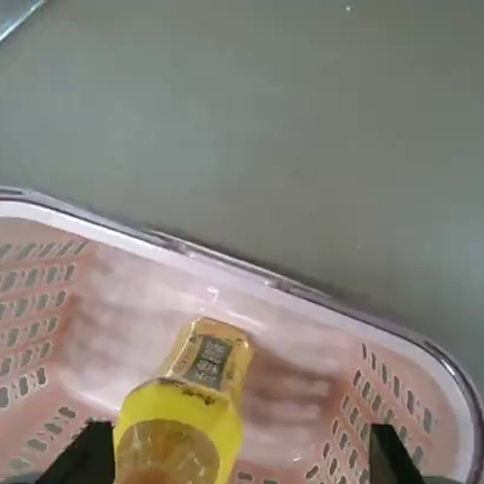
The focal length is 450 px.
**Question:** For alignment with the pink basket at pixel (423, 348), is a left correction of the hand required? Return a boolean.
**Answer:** false

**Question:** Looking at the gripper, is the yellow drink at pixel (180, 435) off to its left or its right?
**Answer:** It's left for the yellow drink at pixel (180, 435).

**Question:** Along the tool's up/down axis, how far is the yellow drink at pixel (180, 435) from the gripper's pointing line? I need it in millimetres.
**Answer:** Moving 22 mm down aligns it.

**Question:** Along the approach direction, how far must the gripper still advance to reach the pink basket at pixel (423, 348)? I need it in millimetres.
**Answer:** Approximately 58 mm.

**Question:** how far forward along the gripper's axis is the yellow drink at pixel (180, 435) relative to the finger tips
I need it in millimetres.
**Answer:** 41 mm forward.

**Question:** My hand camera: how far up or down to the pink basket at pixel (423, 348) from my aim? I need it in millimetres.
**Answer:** Approximately 14 mm up.

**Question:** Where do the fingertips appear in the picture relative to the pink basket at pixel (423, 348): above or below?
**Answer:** In the picture, the fingertips are below the pink basket at pixel (423, 348).

